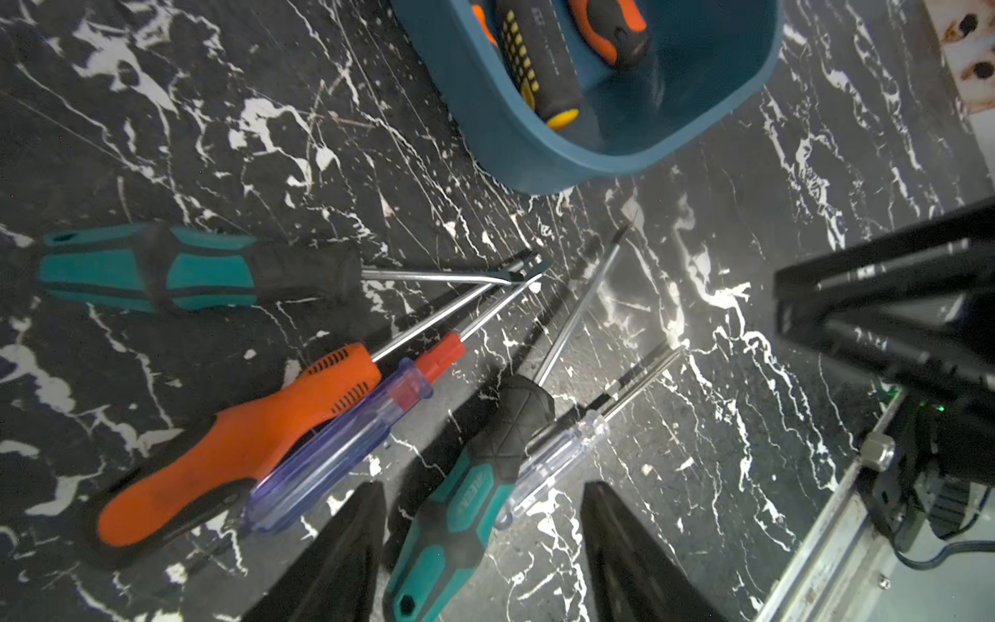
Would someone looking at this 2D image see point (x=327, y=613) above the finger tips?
No.
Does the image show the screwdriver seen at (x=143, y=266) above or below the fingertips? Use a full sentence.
In the image, the screwdriver seen at (x=143, y=266) is above the fingertips.
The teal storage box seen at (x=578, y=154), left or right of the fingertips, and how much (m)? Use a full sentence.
To line the gripper up with the teal storage box seen at (x=578, y=154), it needs to move 0.033 m to the right.
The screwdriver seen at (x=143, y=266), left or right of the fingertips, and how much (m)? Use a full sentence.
To line the gripper up with the screwdriver seen at (x=143, y=266), it needs to move 0.110 m to the left.
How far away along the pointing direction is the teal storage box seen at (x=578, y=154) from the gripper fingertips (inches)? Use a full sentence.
For the fingertips to be even with the teal storage box seen at (x=578, y=154), the arm must advance 2.9 in.
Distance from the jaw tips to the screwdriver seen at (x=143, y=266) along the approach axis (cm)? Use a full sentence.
The forward distance from the fingertips along the gripper's pointing direction to the screwdriver seen at (x=143, y=266) is 4.3 cm.
